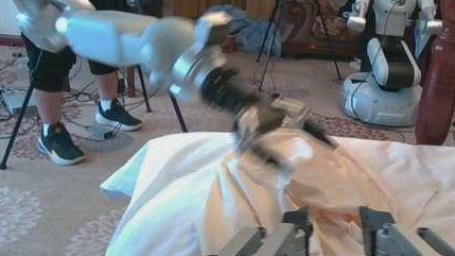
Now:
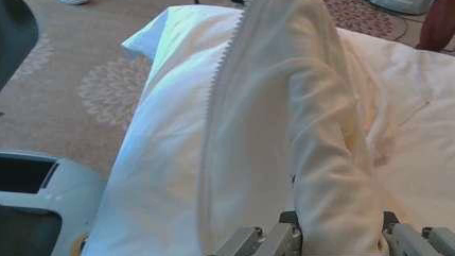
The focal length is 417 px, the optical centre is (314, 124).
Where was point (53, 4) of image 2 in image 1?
[47, 167]
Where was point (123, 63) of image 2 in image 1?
[115, 215]
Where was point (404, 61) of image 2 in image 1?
[403, 157]
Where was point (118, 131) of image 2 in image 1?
out of view
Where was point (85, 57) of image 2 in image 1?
[75, 215]
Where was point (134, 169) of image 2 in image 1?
out of view
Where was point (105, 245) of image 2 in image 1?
out of view
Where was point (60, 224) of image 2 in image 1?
out of view
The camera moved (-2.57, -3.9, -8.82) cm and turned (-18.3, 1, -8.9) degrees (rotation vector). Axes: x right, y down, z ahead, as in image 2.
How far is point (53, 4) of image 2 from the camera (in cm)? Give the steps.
Same point in image 1: (47, 167)
Lens distortion: small
With the camera's turn undone = (47, 167) rotated by (18.3, -1, 8.9) degrees = (34, -13)
Parallax in x = 34 − 53 = -19 px
Pixels from centre = 34 − 314 = -280 px
Depth = (focal length × move right − pixels from centre × move ahead) / parallax = (417 × (-2.57) − (-280) × (-8.82)) / (-19) = (-1071.69 − 2469.6) / (-19) = -3541.29 / (-19) = 186.4 cm
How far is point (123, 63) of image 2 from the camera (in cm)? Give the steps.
Same point in image 1: (115, 215)
Lens distortion: small
With the camera's turn undone = (115, 215) rotated by (18.3, -1, 8.9) degrees = (106, 48)
Parallax in x = 106 − 123 = -17 px
Pixels from centre = 106 − 314 = -208 px
Depth = (focal length × move right − pixels from centre × move ahead) / parallax = (417 × (-2.57) − (-208) × (-8.82)) / (-17) = (-1071.69 − 1834.56) / (-17) = -2906.25 / (-17) = 171.0 cm
